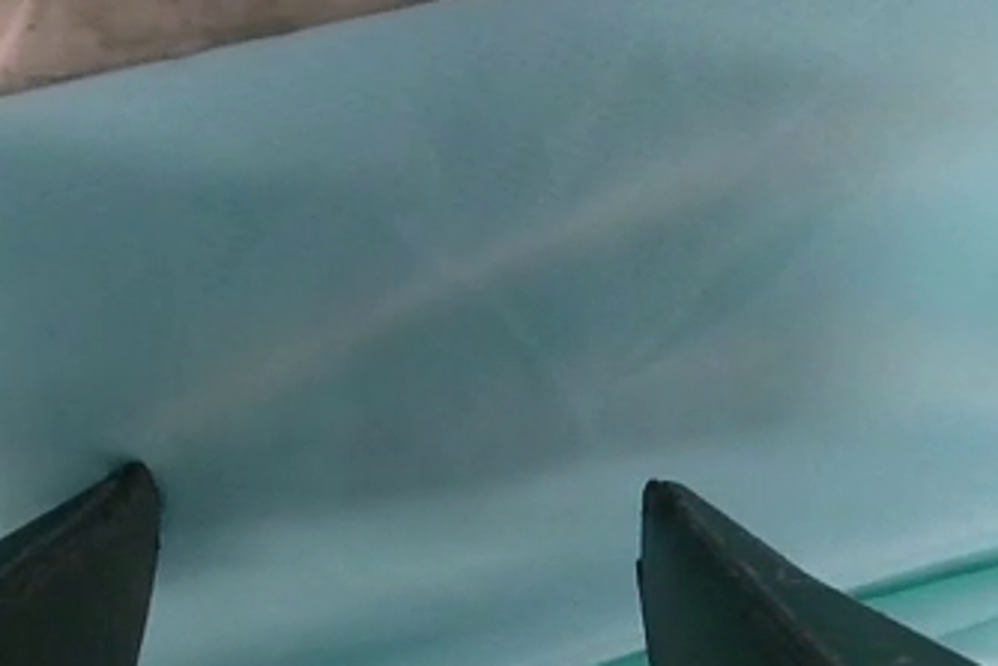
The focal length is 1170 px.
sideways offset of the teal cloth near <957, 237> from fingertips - Right by 7.7 centimeters
